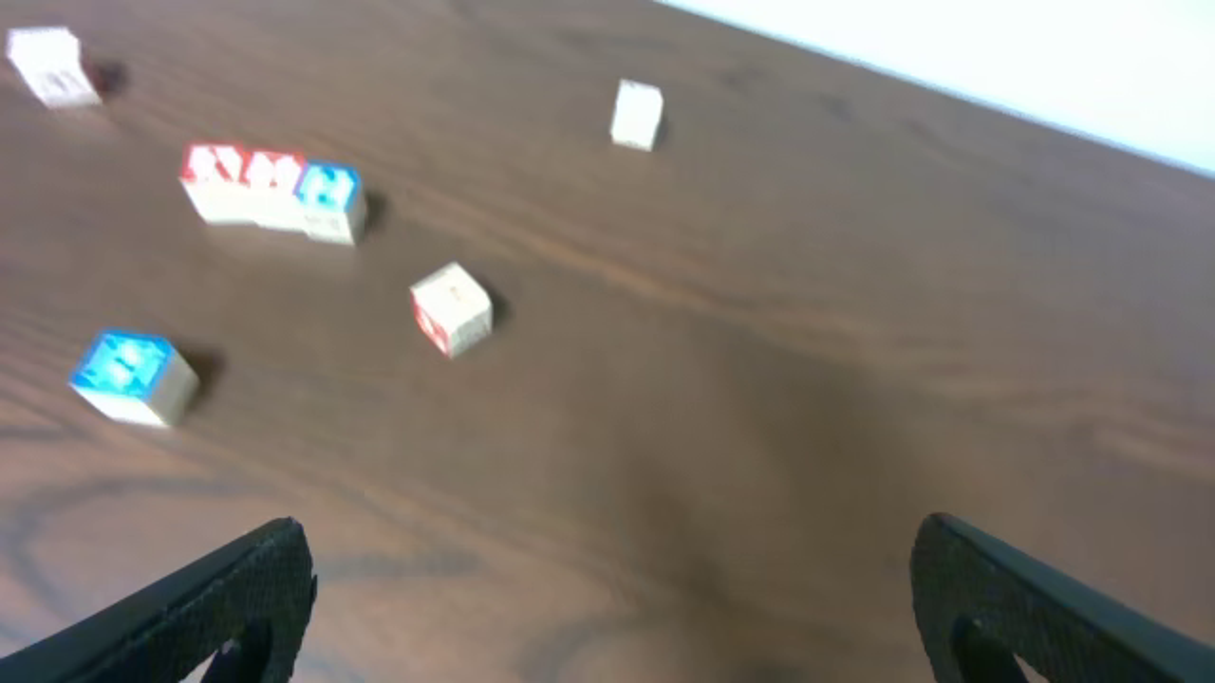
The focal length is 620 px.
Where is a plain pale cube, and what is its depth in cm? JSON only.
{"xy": [638, 97], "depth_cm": 44.6}
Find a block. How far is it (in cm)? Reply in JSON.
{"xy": [137, 380], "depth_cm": 27.6}
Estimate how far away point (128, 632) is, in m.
0.064
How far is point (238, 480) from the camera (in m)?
0.289
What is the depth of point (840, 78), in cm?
55.9
